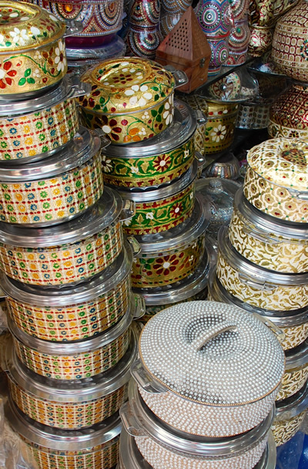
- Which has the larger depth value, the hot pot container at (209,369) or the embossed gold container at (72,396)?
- the embossed gold container
